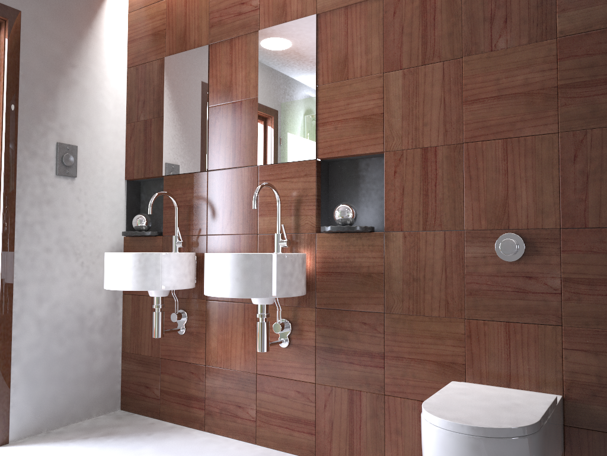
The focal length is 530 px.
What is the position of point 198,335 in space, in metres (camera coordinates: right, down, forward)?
(-0.52, 0.53, 2.59)

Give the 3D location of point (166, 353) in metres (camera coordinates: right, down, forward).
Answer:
(-0.70, 0.65, 2.71)

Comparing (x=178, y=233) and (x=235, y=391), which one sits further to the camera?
(x=178, y=233)

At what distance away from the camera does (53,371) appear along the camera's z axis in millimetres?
2572

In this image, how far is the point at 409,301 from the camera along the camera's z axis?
2.01m

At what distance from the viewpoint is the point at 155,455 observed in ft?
7.39

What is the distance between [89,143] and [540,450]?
2457 mm

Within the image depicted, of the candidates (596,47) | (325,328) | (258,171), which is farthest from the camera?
(258,171)

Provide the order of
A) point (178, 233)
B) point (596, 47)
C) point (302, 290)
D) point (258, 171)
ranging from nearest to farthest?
1. point (596, 47)
2. point (302, 290)
3. point (258, 171)
4. point (178, 233)

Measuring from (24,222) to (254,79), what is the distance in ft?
4.16

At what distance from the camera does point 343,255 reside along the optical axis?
217 cm

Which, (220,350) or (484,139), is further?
(220,350)

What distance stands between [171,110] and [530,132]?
5.84 feet

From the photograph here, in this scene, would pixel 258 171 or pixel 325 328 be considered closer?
pixel 325 328

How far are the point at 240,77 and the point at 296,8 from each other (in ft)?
1.35

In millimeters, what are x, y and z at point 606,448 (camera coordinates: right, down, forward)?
(938, 683, 1629)

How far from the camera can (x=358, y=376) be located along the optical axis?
6.94ft

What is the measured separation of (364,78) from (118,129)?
1492mm

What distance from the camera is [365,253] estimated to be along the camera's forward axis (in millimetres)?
2118

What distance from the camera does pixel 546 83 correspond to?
5.81 ft

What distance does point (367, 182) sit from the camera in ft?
7.40

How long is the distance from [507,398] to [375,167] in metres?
1.06

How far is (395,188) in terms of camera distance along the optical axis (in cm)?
206
